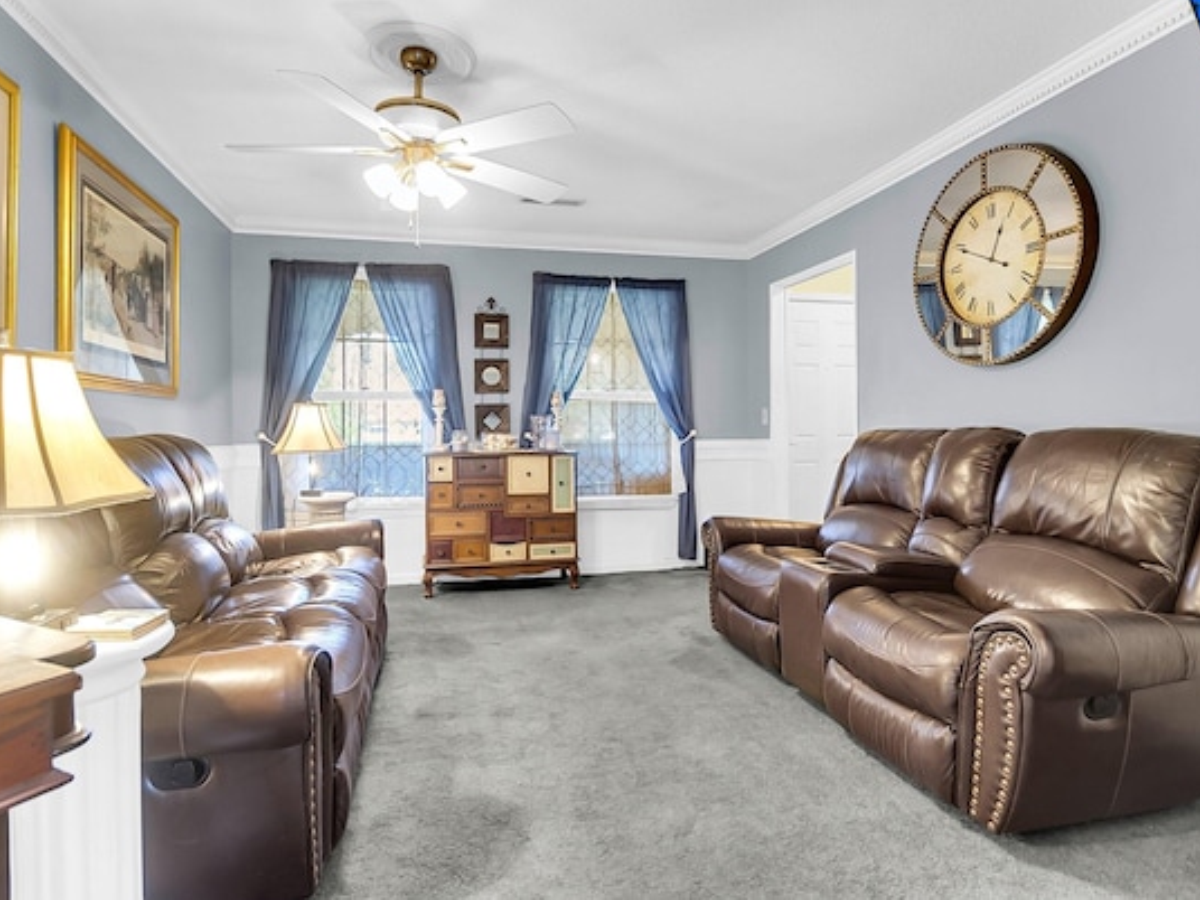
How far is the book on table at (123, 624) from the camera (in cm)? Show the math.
Edges: (68, 625), (165, 623)
True size ≈ 16.4 cm
Size in the image = √((165 − 68)² + (625 − 623)²) = 97 px
Focal length ≈ 710 px
Distance = focal length × true size ÷ size in the image = 710 × 16.4 ÷ 97 = 120.0 cm
